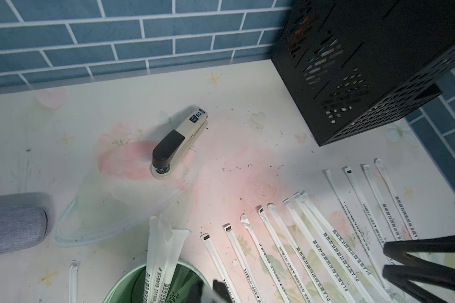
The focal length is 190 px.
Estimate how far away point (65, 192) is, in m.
0.324
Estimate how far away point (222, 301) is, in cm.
7.8
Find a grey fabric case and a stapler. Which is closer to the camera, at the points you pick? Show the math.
Grey fabric case: at (7, 229), depth: about 26.9 cm
Stapler: at (171, 150), depth: about 31.7 cm
Compare the depths: 26.9 < 31.7
Answer: grey fabric case
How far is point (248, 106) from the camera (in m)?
0.439
